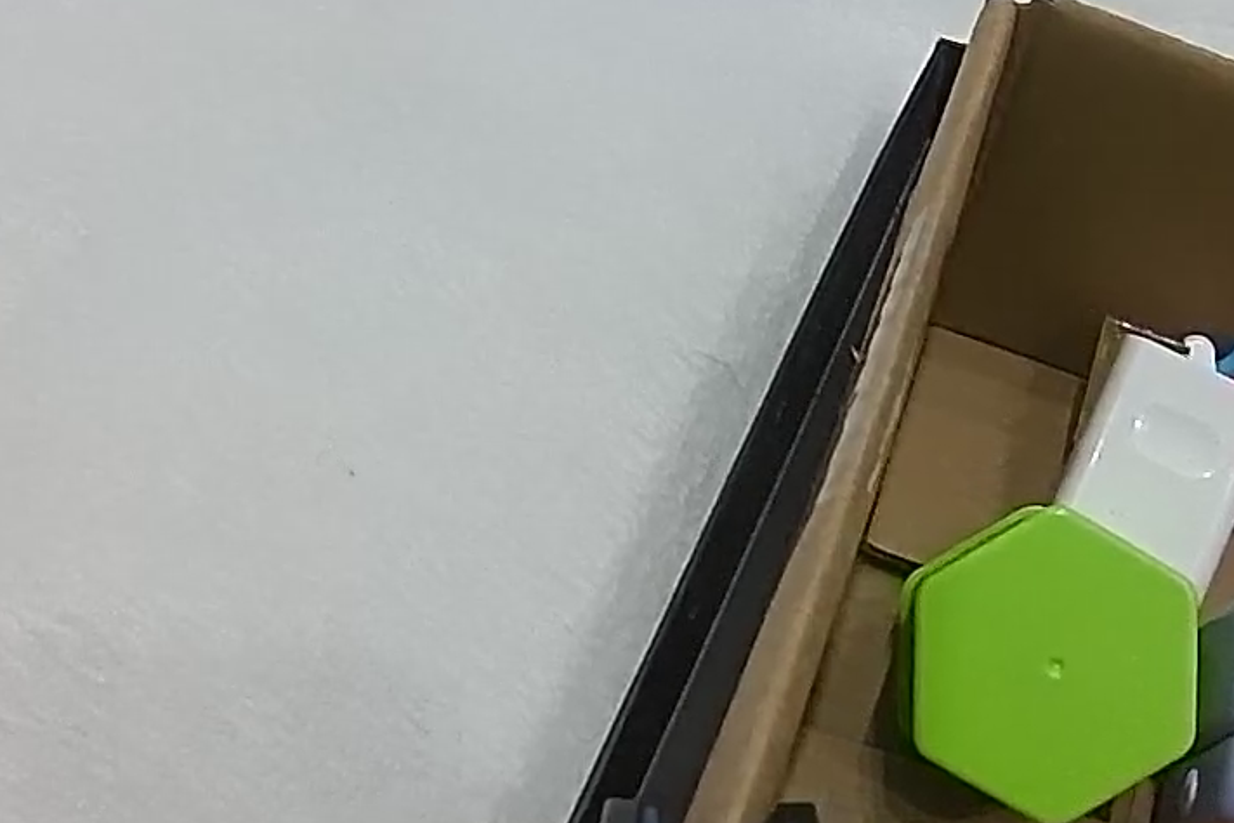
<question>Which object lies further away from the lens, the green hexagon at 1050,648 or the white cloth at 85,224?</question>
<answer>white cloth</answer>
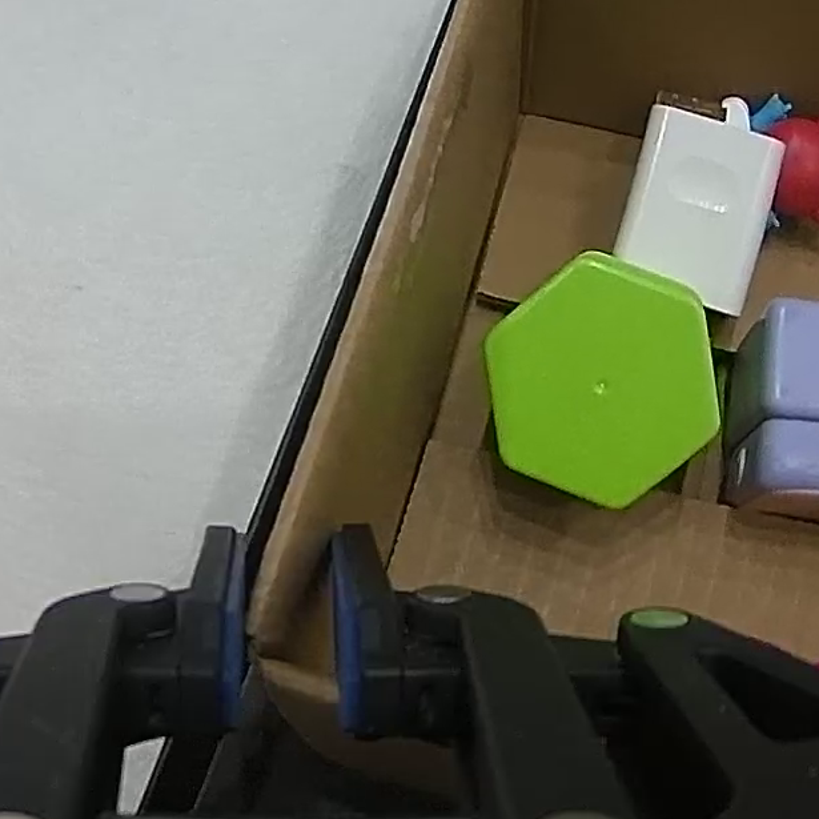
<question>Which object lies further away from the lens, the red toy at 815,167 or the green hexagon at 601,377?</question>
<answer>red toy</answer>
